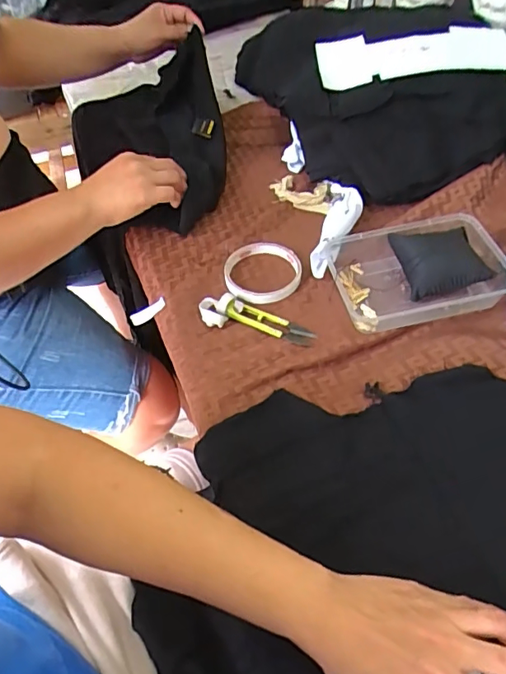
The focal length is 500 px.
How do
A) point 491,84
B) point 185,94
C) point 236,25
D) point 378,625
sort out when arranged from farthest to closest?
point 236,25 → point 185,94 → point 491,84 → point 378,625

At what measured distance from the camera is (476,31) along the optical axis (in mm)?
644

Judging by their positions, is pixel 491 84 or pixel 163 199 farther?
pixel 491 84

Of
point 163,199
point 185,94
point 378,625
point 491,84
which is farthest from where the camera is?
point 185,94

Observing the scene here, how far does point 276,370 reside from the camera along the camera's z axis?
480mm

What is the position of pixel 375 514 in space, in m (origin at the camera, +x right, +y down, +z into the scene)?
(0.100, 0.144, 0.406)

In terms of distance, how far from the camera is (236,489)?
421 mm

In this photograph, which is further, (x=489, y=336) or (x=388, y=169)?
(x=388, y=169)

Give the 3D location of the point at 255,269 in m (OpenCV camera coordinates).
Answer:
(0.002, -0.079, 0.578)

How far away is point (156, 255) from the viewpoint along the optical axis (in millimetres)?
587

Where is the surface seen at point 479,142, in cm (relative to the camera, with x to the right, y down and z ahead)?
(28.1, -24.1, 62.0)

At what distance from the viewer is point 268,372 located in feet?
1.573

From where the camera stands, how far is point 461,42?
25.66 inches

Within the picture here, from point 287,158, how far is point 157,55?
0.296 meters

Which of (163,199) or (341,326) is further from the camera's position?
(163,199)

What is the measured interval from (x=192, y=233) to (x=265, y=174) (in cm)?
14.8

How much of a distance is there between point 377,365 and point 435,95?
372 millimetres

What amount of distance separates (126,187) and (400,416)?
37.8 centimetres

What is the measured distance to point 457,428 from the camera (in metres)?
0.444

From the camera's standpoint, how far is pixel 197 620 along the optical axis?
0.457 metres

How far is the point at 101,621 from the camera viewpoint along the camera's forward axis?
442mm

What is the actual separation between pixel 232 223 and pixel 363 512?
37.1 cm

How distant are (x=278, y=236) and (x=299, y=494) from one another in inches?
12.82
